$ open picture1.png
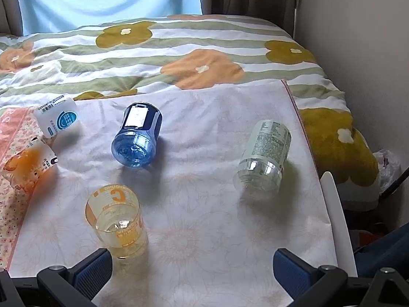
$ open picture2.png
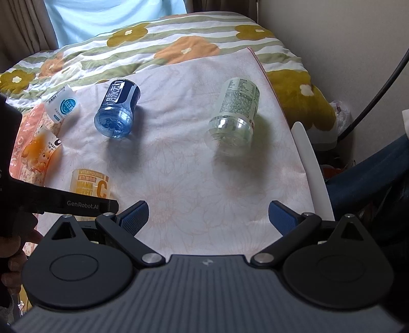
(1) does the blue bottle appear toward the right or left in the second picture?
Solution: Left.
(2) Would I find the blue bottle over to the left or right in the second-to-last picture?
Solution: Left.
